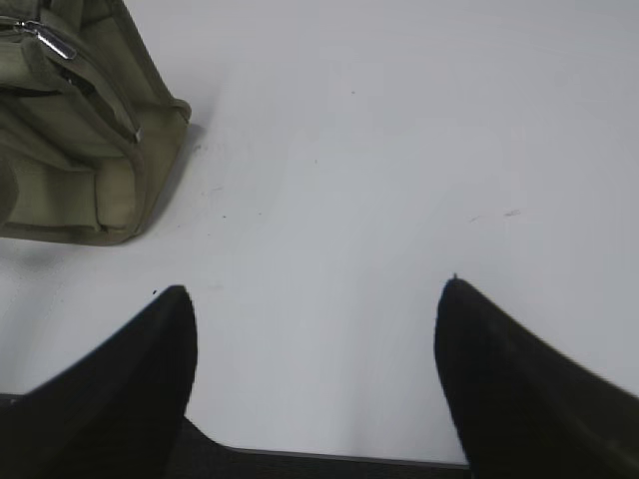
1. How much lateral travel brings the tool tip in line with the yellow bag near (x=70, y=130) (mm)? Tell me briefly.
Close to 173 millimetres left.
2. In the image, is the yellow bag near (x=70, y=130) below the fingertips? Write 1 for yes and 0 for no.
0.
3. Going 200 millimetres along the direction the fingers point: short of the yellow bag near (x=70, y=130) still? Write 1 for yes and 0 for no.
1
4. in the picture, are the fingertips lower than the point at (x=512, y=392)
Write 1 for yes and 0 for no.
0.
